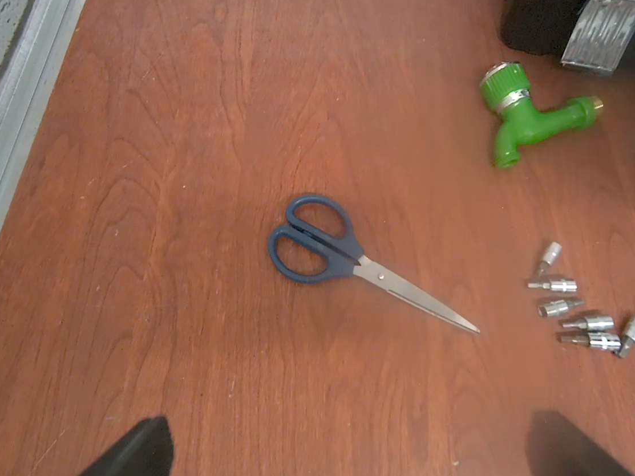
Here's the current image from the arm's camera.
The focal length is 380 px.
Question: Range to the spot at pixel (307, 225) in inches? Just the number.
Answer: 11.9

Question: Compute the depth of the spot at pixel (599, 475) in camera coordinates. I need it in inches. Just the number.
Answer: 2.7

Question: Checking: how far is the spot at pixel (569, 407) from my camera right now in inches? Just the number.
Answer: 10.1

Question: Estimate the distance that separates the spot at pixel (469, 172) and the spot at pixel (448, 267). I need it in inches. Just the number.
Answer: 3.3

Question: How far away from the viewer does the spot at pixel (448, 267) sit in inches? Just the number.
Answer: 11.5

Question: From the camera's viewpoint, is the spot at pixel (469, 172) closer in than the spot at pixel (253, 401)?
Answer: No

